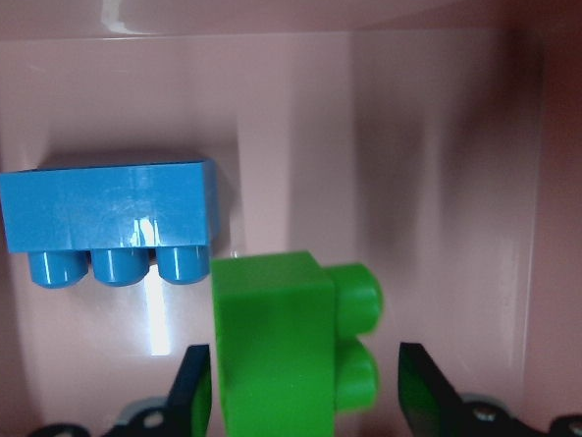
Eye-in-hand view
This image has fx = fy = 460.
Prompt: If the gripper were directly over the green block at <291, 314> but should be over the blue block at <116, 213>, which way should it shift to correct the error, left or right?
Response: left

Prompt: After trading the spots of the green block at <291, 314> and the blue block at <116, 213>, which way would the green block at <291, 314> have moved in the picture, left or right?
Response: left

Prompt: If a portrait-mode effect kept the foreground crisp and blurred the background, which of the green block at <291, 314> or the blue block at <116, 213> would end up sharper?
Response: the green block

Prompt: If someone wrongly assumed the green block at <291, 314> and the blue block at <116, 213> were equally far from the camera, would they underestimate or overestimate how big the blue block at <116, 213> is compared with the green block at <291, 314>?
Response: underestimate

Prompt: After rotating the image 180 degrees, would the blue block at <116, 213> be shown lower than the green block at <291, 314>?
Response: yes

